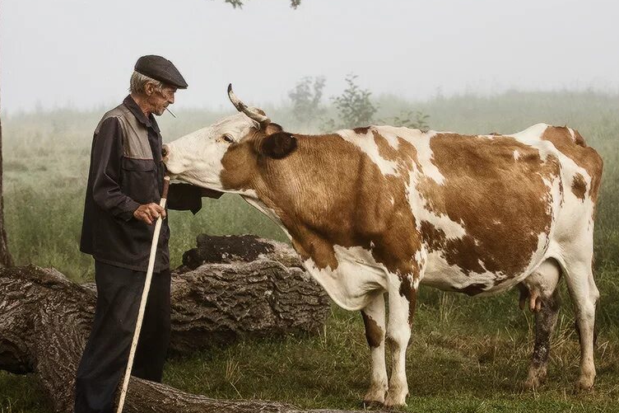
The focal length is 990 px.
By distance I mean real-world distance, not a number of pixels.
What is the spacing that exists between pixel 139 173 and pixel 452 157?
256 centimetres

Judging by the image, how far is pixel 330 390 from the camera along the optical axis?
26.1 feet

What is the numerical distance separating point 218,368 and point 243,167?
2177 mm

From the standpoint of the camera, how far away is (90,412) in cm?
635

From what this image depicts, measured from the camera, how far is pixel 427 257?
7.44 meters

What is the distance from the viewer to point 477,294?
7898mm

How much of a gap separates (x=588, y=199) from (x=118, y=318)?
4.25 meters

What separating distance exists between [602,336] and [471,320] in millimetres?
1364

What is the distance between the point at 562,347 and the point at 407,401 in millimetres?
2782

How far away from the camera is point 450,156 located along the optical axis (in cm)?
767

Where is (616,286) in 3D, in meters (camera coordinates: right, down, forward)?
(3.26, 0.85, 10.73)

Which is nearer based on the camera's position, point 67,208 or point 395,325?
point 395,325

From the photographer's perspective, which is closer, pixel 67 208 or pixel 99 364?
pixel 99 364

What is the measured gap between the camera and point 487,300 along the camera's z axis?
11.2 meters

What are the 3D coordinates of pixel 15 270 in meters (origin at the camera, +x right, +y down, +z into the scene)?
(-2.24, 0.49, 7.49)

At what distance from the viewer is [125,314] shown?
6.37 m

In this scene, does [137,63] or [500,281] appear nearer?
[137,63]

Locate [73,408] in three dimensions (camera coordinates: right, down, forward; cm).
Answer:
(-155, 132, 649)

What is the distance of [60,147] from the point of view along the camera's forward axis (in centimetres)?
2276

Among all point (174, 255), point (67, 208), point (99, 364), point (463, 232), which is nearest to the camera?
point (99, 364)

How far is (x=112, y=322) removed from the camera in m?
6.37

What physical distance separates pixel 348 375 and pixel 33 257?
5.77 meters

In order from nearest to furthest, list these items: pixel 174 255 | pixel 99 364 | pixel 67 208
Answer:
pixel 99 364 < pixel 174 255 < pixel 67 208
